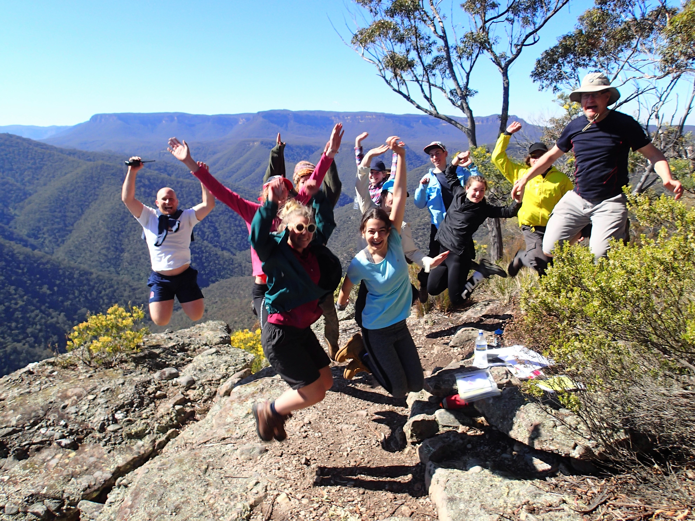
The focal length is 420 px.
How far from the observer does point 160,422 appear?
446cm

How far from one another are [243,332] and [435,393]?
4580 millimetres

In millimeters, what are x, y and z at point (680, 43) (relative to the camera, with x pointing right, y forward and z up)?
(7928, 9953, 5166)

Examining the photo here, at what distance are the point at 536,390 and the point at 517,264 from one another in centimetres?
224

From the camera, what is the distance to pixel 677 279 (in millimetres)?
2223

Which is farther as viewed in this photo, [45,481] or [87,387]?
[87,387]

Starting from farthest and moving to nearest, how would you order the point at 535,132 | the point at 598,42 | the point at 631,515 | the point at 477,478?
the point at 535,132 > the point at 598,42 > the point at 477,478 > the point at 631,515

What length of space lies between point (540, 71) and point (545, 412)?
14667 millimetres

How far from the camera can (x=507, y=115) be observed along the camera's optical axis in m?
13.8

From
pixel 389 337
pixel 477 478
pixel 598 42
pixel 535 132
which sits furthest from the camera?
pixel 535 132

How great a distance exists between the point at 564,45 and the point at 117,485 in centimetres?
1619

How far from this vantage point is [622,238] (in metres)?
3.35

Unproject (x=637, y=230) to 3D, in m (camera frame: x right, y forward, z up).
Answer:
(5.63, 8.12, 0.58)

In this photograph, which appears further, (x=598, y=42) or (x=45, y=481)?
(x=598, y=42)

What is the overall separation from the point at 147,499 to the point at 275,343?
135 cm

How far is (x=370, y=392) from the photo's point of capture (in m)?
4.11

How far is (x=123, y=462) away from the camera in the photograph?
12.9 feet

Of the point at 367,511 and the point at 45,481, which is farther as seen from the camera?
the point at 45,481

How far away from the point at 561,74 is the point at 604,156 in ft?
42.8

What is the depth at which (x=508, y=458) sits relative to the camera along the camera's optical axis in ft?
9.45

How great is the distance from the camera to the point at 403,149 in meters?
3.28

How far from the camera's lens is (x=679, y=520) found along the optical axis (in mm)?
1940

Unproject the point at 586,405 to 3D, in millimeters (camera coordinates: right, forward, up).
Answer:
(1387, 2428, -844)
